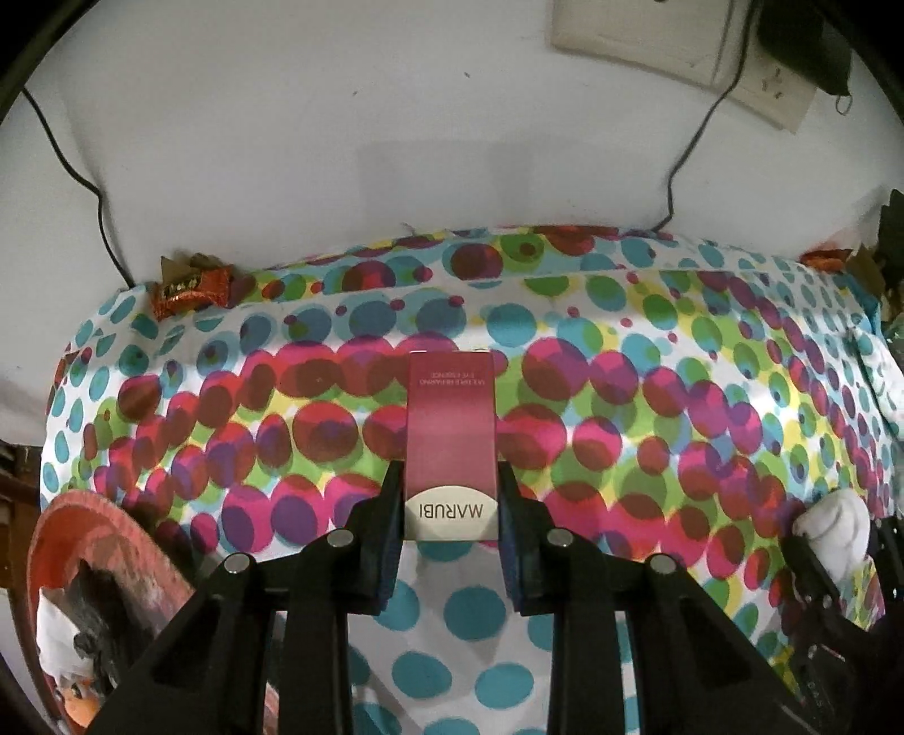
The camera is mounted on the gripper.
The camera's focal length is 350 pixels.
<question>Please estimate the real-world length of the red rectangular box at x=450, y=458, taking its longest visible dimension. Use centimeters. Roughly is fine. Reply in plain English.</question>
<answer>close to 6 cm</answer>
<question>How much is the width of the red rectangular box at x=450, y=458? Use centimeters. Roughly is fine. Reply in plain English.</question>
<answer>The red rectangular box at x=450, y=458: about 3 cm.</answer>
<question>distance from camera to the red rectangular box at x=450, y=458? Use centimeters. Roughly is fine. Reply in plain English.</question>
<answer>Maybe 10 cm.</answer>
